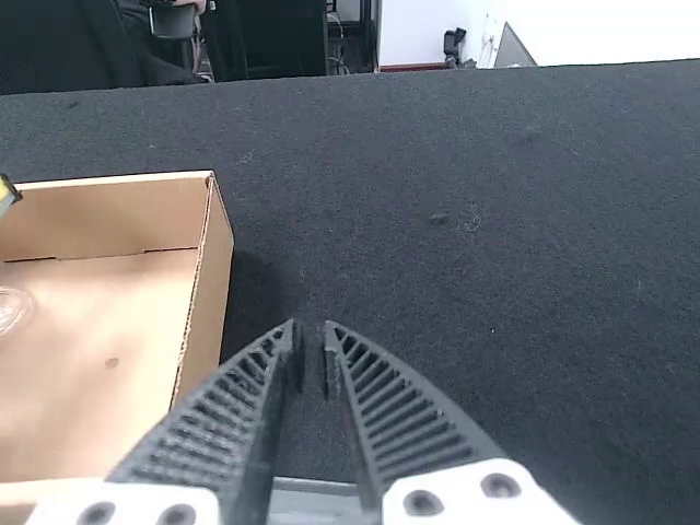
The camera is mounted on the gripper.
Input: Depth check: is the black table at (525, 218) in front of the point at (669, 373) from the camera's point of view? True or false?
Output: False
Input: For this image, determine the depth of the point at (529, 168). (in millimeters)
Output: 295
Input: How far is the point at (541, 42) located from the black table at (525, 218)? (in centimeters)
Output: 53.6
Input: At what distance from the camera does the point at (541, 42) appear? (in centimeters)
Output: 69.3
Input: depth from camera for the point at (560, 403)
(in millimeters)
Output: 207
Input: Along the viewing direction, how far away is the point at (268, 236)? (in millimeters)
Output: 269
